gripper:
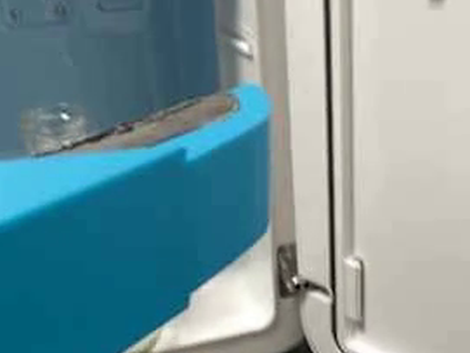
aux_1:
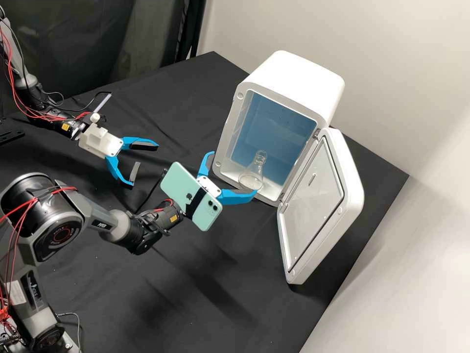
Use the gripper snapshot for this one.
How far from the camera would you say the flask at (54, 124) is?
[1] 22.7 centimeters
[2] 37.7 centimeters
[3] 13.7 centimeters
2
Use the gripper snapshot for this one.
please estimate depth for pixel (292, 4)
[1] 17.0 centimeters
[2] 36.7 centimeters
2
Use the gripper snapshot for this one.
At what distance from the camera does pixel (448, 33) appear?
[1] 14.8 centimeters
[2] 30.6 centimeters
2
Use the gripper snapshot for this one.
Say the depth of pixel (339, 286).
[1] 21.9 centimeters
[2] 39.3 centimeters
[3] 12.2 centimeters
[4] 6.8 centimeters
2
